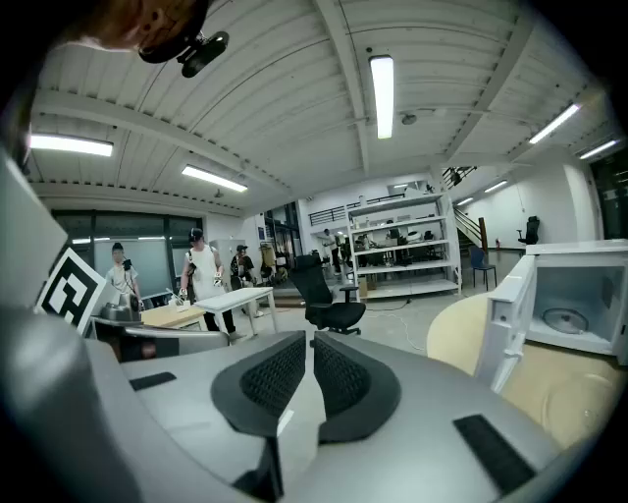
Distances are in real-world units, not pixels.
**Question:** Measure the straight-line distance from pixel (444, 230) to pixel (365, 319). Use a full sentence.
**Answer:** Measured in 3D, the distance from pixel (444, 230) to pixel (365, 319) is 251 cm.

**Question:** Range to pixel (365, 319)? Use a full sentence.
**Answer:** Pixel (365, 319) is at a depth of 215 cm.

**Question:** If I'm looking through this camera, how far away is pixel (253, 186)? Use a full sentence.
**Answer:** The camera depth at pixel (253, 186) is 321 cm.

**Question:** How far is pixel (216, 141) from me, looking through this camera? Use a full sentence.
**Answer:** The camera depth at pixel (216, 141) is 160 cm.

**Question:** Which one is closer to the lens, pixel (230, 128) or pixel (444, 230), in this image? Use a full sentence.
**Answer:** In this photo, of pixel (230, 128) and pixel (444, 230), the one closer to the camera is pixel (230, 128).

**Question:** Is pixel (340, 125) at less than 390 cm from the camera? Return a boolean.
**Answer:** true

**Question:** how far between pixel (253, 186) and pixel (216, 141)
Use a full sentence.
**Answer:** A string stretched from pixel (253, 186) to pixel (216, 141) would measure 160 cm.

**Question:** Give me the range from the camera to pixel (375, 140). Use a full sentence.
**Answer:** The photo places pixel (375, 140) at a depth of 210 cm.

